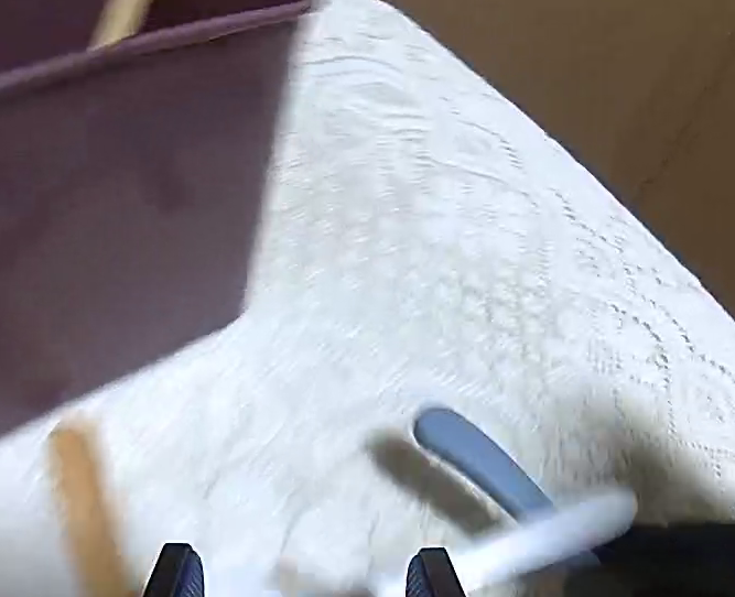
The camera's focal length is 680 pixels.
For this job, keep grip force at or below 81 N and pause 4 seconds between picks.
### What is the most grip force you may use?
I may use at most 81 N of grip force.

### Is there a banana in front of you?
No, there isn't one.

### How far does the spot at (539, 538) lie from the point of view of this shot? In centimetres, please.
14.8 centimetres.

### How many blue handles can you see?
There is one blue handle.

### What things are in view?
A purple container, a lacy white cloth, blue and white handles, wooden-looking sticks, a brown surface and dark gripper tips.

